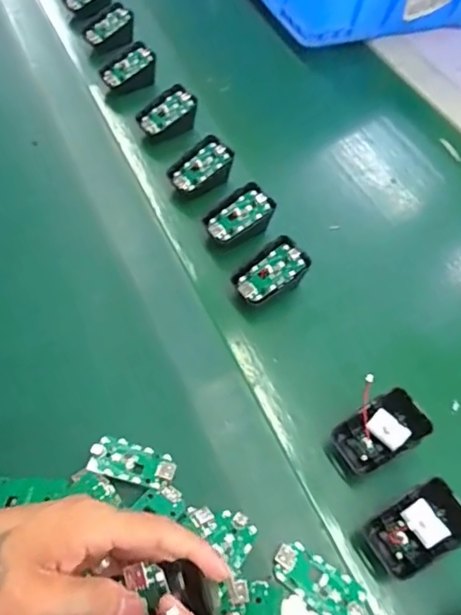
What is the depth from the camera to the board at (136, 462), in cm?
39.6
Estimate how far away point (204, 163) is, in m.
0.543
